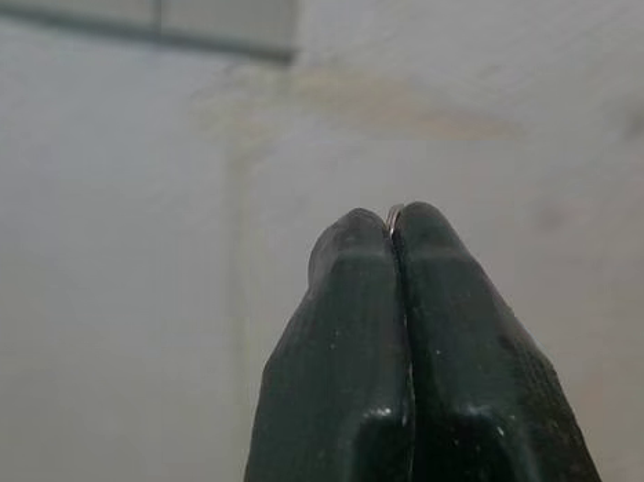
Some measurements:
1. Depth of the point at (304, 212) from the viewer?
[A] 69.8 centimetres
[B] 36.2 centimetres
B
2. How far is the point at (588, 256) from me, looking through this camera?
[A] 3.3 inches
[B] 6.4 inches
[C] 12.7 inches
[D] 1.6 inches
C
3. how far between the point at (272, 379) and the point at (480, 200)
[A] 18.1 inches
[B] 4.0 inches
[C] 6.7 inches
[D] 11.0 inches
D
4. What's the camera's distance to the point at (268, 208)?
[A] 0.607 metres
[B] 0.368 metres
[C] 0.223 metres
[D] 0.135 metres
B
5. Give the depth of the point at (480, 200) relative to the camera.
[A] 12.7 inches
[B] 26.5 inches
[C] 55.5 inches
A
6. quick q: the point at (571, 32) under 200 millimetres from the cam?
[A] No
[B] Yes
A
